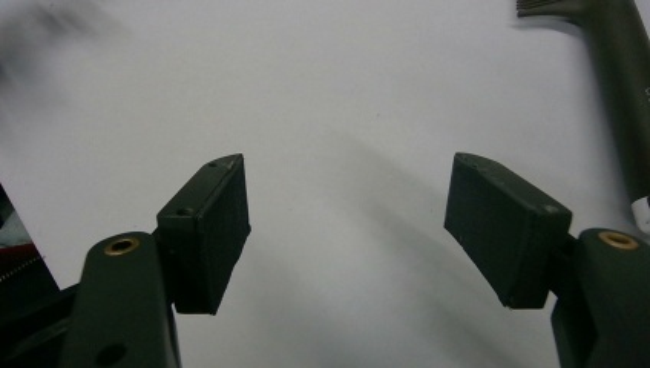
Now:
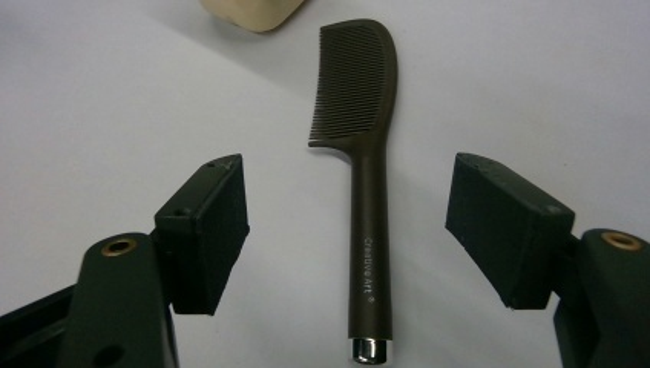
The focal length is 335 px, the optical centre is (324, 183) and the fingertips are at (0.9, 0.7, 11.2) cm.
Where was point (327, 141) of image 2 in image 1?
[542, 8]
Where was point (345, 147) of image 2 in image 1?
[573, 12]
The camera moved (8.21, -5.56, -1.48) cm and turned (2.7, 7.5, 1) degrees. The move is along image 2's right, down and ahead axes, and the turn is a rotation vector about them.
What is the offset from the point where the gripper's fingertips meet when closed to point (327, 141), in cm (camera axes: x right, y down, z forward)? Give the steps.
Match in image 1: (542, 8)
Lens distortion: small
Without the rotation = (542, 8) rotated by (-2.7, -7.5, -1) degrees = (478, 36)
Disparity in x = 478 - 327 = 151 px
Pixels from centre = 478 - 324 = 154 px
Depth = (focal length * move right - pixels from centre * move ahead) / disparity = (335 * 8.21 - 154 * (-1.48)) / 151 = (2750.35 - (-227.92)) / 151 = 2978.27 / 151 = 19.7 cm
Right of the camera = (x - centre x) * depth / focal length = (327 - 324) * 19.7 / 335 = 0.2 cm
Down from the camera = (y - centre y) * depth / focal length = (141 - 183) * 19.7 / 335 = -2.5 cm
Offset = (right, down, depth) - fingertips = (0.2, -2.5, 19.7) - (0.9, 0.7, 11.2) = (-0.7, -3.2, 8.5) cm
Between the fingers? no
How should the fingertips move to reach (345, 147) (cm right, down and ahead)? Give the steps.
Match in image 1: (573, 12)
Lens distortion: small
Without the rotation = (573, 12) rotated by (-2.7, -7.5, -1) degrees = (504, 41)
Disparity in x = 504 - 345 = 159 px
Pixels from centre = 504 - 324 = 180 px
Depth = (focal length * move right - pixels from centre * move ahead) / disparity = (335 * 8.21 - 180 * (-1.48)) / 159 = (2750.35 - (-266.4)) / 159 = 3016.75 / 159 = 19.0 cm
Right of the camera = (x - centre x) * depth / focal length = (345 - 324) * 19.0 / 335 = 1.2 cm
Down from the camera = (y - centre y) * depth / focal length = (147 - 183) * 19.0 / 335 = -2.0 cm
Offset = (right, down, depth) - fingertips = (1.2, -2.0, 19.0) - (0.9, 0.7, 11.2) = (0.3, -2.7, 7.8) cm
Between the fingers? no
